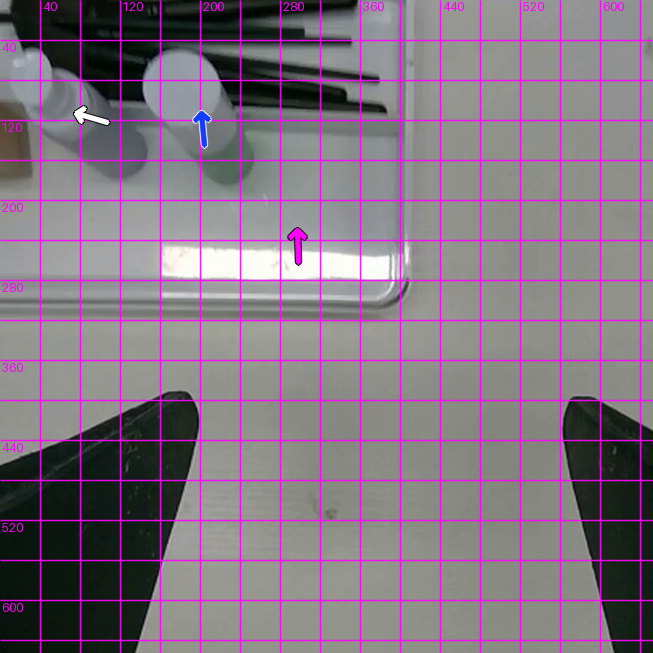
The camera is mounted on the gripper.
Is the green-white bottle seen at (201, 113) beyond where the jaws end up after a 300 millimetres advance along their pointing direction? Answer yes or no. No.
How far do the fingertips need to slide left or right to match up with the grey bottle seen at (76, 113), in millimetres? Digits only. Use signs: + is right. -137
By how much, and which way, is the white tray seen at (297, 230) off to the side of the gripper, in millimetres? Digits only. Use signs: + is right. -57
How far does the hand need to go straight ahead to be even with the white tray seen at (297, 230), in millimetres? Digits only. 198
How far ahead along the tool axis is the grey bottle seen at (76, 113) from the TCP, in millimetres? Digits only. 163
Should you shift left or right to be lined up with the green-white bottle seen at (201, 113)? left
